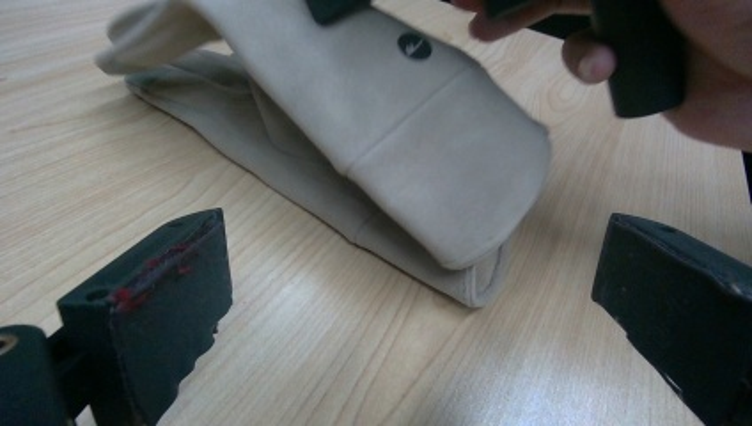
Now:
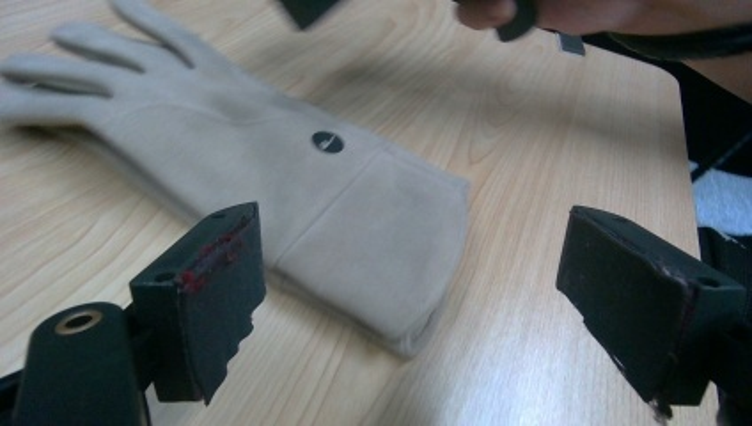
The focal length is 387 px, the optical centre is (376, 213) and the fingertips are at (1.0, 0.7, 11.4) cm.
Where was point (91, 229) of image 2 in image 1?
[189, 184]
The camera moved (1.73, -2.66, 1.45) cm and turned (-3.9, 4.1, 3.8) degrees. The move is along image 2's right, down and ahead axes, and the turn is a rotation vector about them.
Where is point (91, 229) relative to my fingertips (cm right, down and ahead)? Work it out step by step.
In image 1: (189, 184)
Lens distortion: small
Without the rotation = (189, 184) rotated by (3.9, -4.1, -3.8) degrees = (150, 170)
Disparity in x = 150 - 91 = 59 px
Pixels from centre = 150 - 376 = -226 px
Depth = (focal length * move right - pixels from centre * move ahead) / disparity = (387 * 1.73 - (-226) * 1.45) / 59 = (669.51 - (-327.7)) / 59 = 997.21 / 59 = 16.9 cm
Right of the camera ≈ -12.6 cm
Down from the camera ≈ 0.7 cm
Offset = (right, down, depth) - fingertips = (-12.6, 0.7, 16.9) - (1.0, 0.7, 11.4) = (-13.6, 0.0, 5.5) cm
Between the fingers? no
